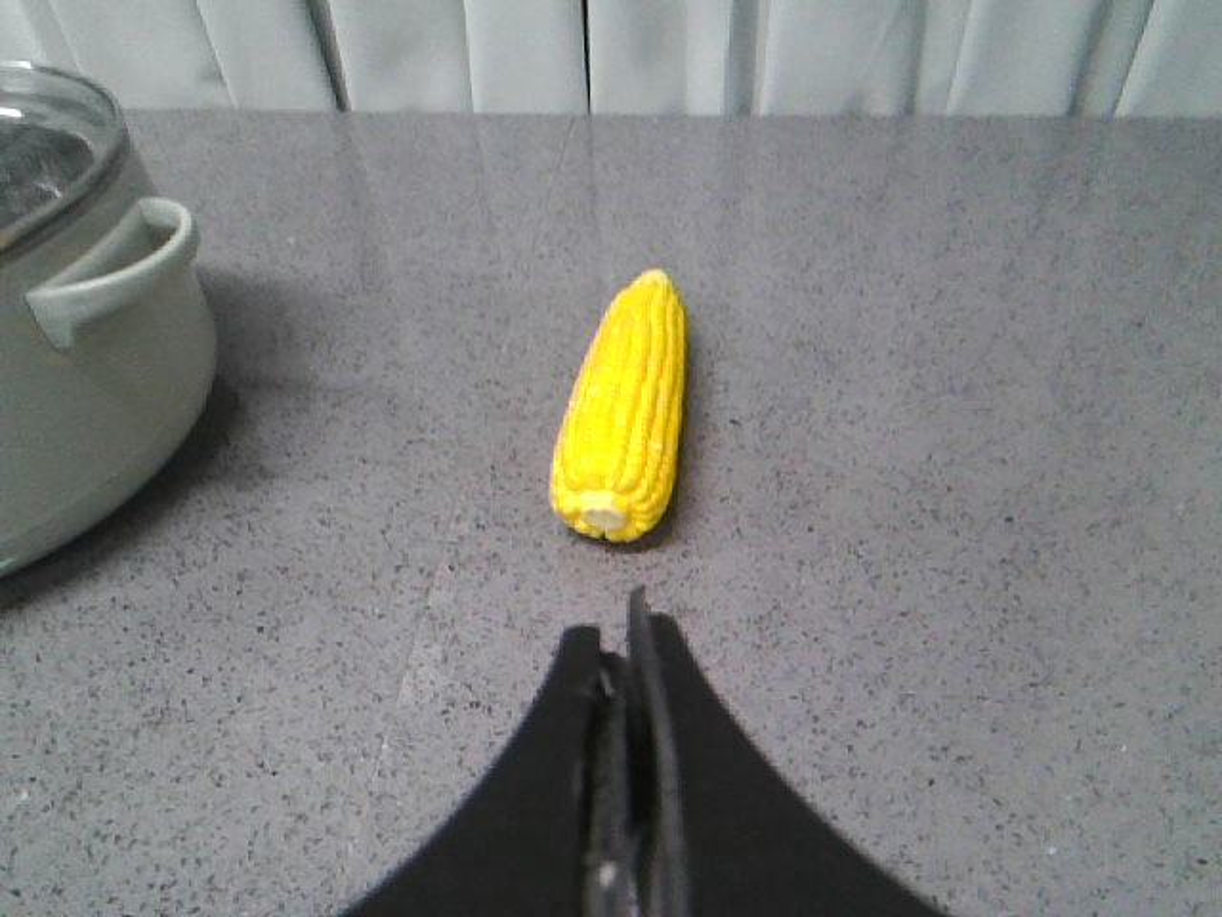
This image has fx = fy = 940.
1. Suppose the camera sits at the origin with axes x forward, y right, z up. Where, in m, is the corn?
0.378, 0.005, -0.003
